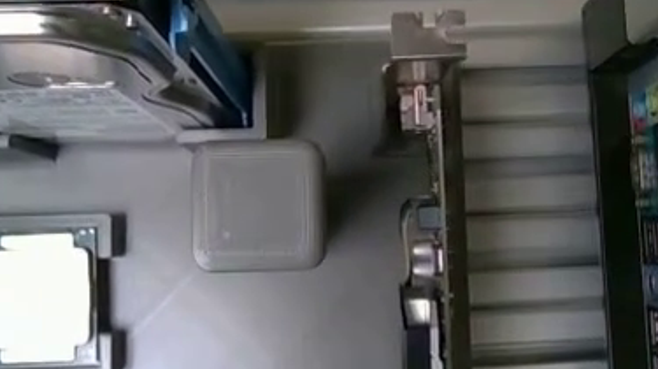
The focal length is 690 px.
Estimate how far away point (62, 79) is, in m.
0.18
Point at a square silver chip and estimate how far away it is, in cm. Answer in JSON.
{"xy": [39, 294], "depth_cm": 26.8}
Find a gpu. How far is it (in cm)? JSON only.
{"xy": [432, 332], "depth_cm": 21.2}
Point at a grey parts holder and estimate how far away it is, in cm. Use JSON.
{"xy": [343, 141], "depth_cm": 29.4}
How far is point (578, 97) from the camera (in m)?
0.30
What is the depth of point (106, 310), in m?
0.28
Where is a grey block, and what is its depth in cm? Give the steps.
Location: (258, 206)
Opposite edges: (192, 205), (325, 205)
Span in pixels = 325 - 192 = 133 px
Actual span: about 2.9 cm
Distance from the camera = focal length * actual span / span in pixels = 690 * 2.9 / 133 = 15.0 cm
